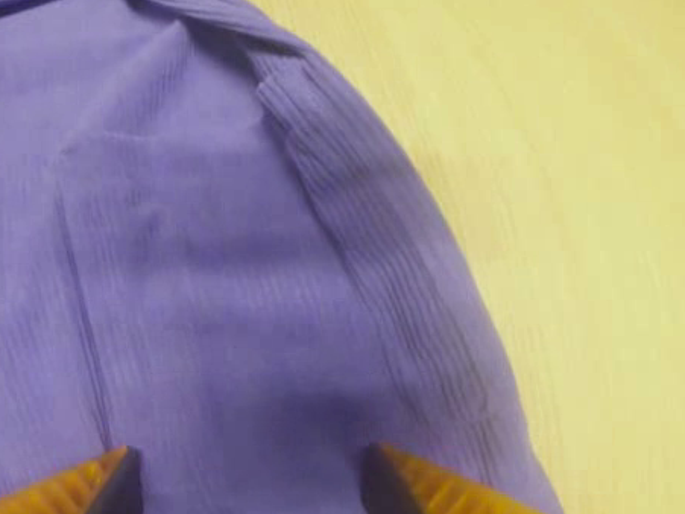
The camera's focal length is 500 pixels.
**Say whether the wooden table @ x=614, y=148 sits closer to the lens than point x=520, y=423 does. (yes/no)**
No.

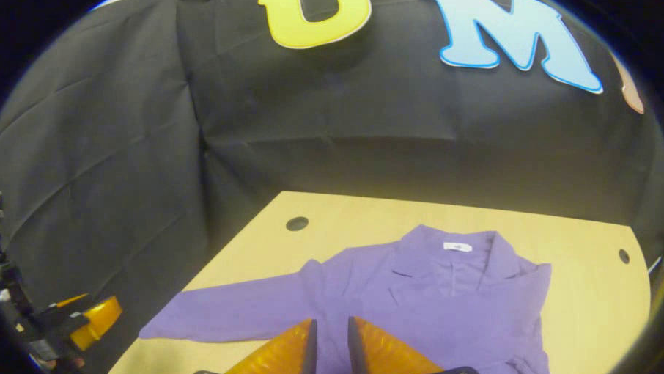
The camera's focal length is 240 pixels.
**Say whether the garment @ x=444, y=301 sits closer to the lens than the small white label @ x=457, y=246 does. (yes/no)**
Yes.

